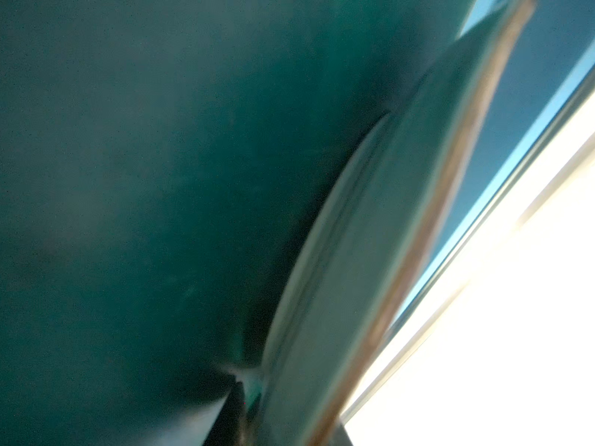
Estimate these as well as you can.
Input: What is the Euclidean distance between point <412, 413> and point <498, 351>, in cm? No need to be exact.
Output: The distance is about 14 centimetres.
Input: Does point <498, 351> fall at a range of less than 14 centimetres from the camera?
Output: No
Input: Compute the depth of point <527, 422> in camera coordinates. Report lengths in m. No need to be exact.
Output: 0.23 metres.
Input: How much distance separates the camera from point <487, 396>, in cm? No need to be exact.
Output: About 25 centimetres.
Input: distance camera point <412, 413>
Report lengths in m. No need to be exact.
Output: Approximately 0.30 metres.
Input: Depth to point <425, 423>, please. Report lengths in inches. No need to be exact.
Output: Looks like 12 inches.
